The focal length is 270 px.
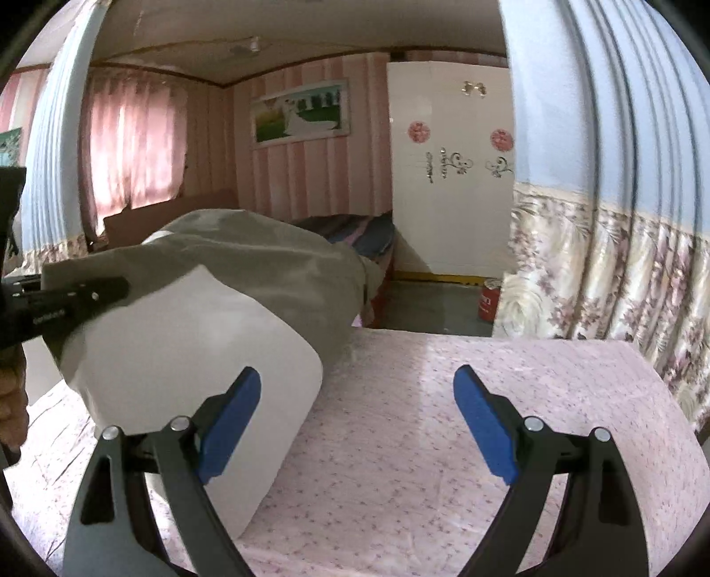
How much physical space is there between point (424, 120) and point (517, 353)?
7.882 ft

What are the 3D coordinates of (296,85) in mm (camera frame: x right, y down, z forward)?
(-733, -2565, 2622)

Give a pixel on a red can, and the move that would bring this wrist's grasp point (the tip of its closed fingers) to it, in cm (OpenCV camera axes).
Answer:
(488, 299), offset (94.9, 1.9, 167.1)

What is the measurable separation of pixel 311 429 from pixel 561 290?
42.9cm

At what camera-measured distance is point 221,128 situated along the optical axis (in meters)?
2.914

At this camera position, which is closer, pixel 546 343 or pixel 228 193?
pixel 546 343

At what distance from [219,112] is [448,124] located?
9.674 ft

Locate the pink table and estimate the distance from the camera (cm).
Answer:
(421, 421), 26.8 cm

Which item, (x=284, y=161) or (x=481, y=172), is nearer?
(x=481, y=172)

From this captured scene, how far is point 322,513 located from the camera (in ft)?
0.565

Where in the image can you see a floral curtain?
[599, 275]

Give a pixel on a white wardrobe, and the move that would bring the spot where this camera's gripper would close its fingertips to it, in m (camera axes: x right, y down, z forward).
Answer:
(448, 177), offset (0.834, -1.067, 2.086)

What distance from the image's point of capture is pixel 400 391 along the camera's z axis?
316 mm

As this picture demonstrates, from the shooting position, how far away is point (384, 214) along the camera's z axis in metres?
3.046

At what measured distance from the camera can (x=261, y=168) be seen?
3.162 metres

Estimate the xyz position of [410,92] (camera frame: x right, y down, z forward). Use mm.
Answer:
(503, -1841, 1995)

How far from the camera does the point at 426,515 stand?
0.166 metres

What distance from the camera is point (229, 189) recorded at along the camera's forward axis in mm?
3257

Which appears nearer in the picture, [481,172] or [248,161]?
[481,172]

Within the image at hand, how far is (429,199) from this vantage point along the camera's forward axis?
92.08 inches

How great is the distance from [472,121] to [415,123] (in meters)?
0.533
